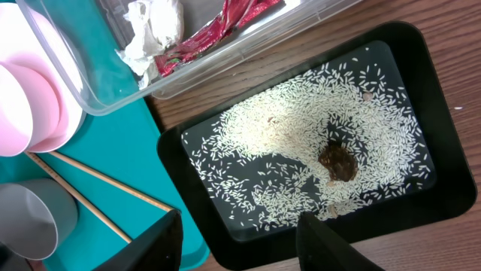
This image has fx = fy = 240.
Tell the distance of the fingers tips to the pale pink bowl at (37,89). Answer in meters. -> 0.323 m.
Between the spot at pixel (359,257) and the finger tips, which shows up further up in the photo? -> The finger tips.
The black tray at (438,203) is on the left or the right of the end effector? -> Right.
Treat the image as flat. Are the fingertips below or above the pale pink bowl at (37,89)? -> Below.
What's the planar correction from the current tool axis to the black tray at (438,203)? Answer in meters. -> 0.206 m right; 0.097 m down.
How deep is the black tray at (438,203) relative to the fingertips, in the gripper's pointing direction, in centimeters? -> 12.7 cm.
